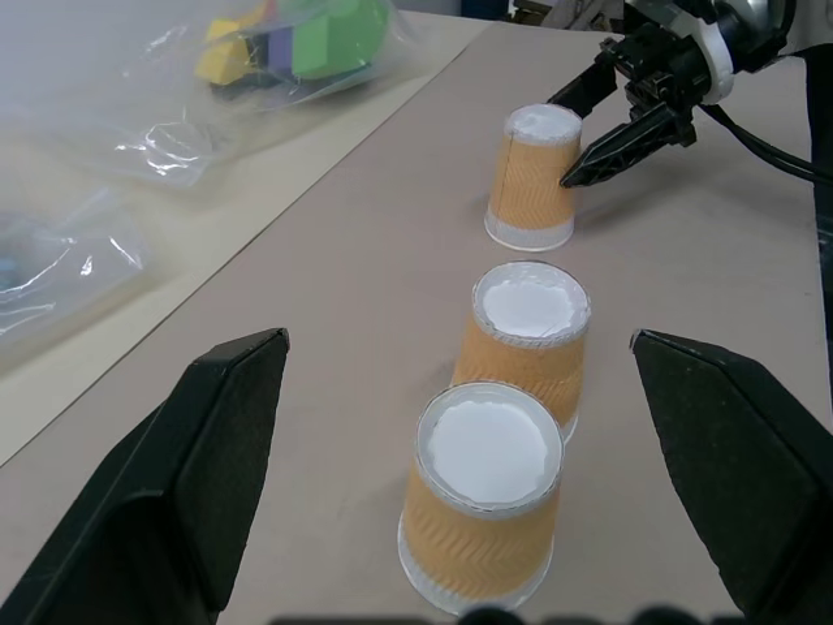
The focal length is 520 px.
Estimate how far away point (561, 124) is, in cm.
33.6
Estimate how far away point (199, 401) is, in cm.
6.9
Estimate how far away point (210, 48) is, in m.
0.551
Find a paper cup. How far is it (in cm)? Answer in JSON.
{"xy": [478, 517], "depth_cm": 16.4}
